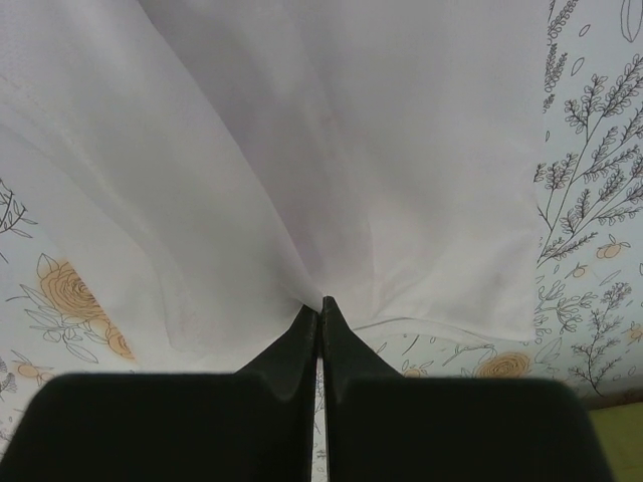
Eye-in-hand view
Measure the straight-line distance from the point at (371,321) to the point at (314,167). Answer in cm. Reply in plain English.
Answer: Measured point to point, the point at (371,321) and the point at (314,167) are 10.1 cm apart.
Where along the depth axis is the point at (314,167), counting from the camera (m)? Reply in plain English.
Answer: From the viewpoint of this photo, the point at (314,167) is 0.173 m away.
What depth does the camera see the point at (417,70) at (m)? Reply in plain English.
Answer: The range from the camera to the point at (417,70) is 0.154 m.
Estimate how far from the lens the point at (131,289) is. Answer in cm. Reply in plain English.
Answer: Seen from the camera, the point at (131,289) lies at a depth of 19.7 cm.
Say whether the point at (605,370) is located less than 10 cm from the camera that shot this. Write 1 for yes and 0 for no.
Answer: 0
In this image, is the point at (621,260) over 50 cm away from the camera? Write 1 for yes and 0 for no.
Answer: 0
